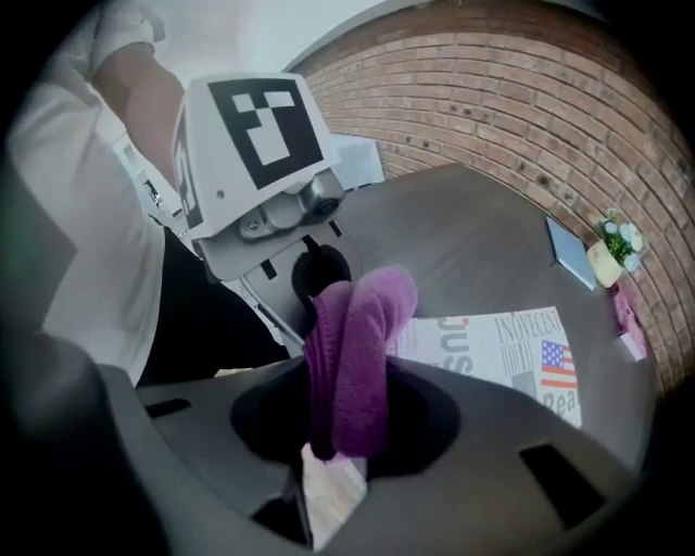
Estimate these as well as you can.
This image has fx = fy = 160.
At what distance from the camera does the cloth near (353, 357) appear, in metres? Looks like 0.068 metres.
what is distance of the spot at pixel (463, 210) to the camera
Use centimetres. 31.7 centimetres from the camera.
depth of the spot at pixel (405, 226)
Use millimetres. It's 293 millimetres away.
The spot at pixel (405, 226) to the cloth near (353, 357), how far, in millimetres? 282 millimetres
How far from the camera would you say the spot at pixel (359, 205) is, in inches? About 13.8 inches from the camera.
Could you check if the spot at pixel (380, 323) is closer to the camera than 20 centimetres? yep
